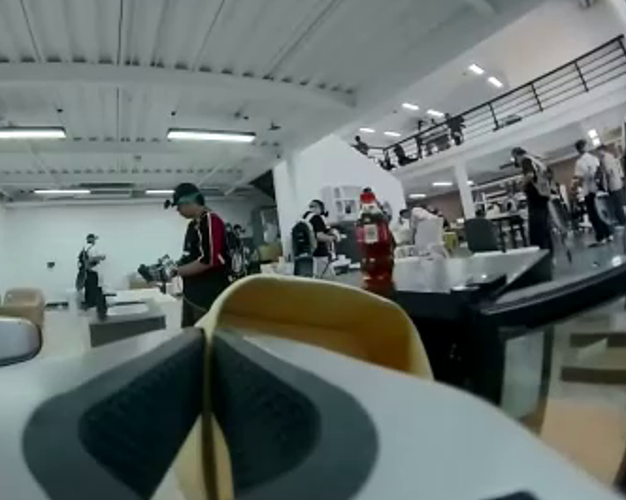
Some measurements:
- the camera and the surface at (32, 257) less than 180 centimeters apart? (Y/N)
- N
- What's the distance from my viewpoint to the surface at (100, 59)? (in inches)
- Close to 61 inches.
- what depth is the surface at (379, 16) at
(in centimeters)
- Roughly 199 centimeters.
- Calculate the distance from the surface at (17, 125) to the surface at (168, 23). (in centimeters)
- I'd say 250 centimeters.
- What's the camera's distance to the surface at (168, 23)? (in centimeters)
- Depth: 147 centimeters.
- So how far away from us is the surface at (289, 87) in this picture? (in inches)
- Roughly 109 inches from the viewpoint.
